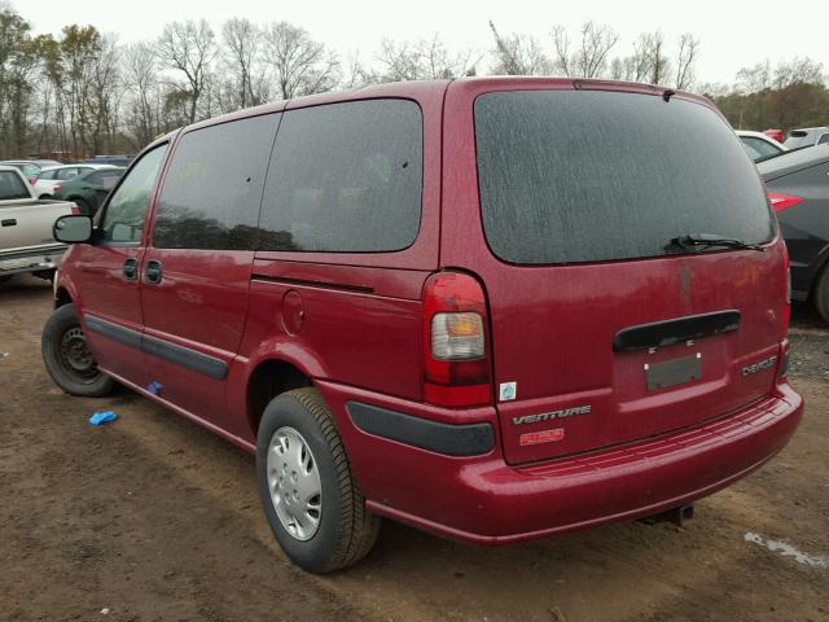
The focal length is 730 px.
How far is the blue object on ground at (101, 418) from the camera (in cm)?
470.3
